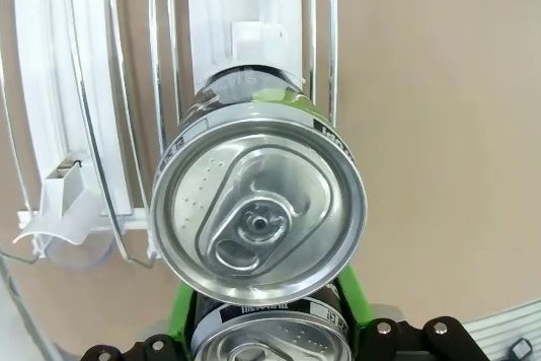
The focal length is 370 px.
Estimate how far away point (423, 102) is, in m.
0.230
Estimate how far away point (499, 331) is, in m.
0.549
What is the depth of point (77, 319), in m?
0.294
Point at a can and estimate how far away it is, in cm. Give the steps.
Position in the image: (258, 210)
Edge pixels: (170, 265), (332, 127)
Apparent span = sqrt((332 - 170)**2 + (265 - 127)**2) = 213 px
Real span ~ 5.5 cm
Distance from the camera = focal length * real span / apparent span = 370 * 5.5 / 213 = 9.6 cm
